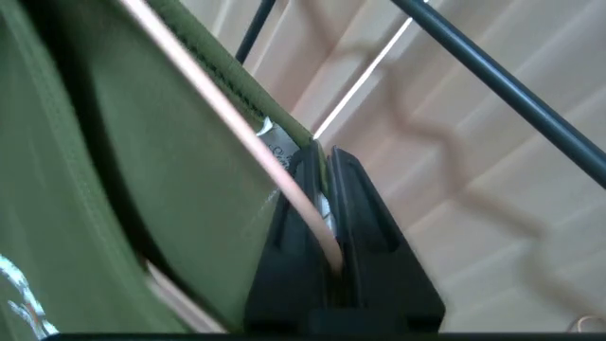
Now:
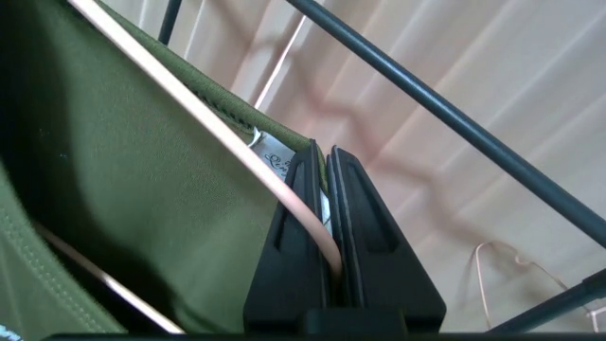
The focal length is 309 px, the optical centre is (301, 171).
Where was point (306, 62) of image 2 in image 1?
[397, 75]
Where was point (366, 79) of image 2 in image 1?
[468, 102]
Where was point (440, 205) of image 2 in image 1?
[535, 257]
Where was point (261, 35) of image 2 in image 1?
[348, 40]
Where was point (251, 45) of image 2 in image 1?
[333, 51]
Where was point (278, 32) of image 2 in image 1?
[372, 38]
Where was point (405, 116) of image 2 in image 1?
[509, 150]
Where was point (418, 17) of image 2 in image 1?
[553, 37]
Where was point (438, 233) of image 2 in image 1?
[526, 288]
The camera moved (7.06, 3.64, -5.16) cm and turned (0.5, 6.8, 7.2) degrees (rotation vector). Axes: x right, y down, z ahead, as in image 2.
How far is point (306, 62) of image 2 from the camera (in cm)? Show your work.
In image 1: (397, 75)
Lens distortion: small
Without the rotation = (397, 75) rotated by (-0.5, -6.8, -7.2) degrees = (346, 72)
Parallax in x = 346 - 306 = 40 px
Pixels from centre = 346 - 301 = 45 px
Depth = (focal length * move right - pixels from centre * move ahead) / parallax = (309 * 7.06 - 45 * (-5.16)) / 40 = (2181.54 - (-232.2)) / 40 = 2413.74 / 40 = 60.3 cm
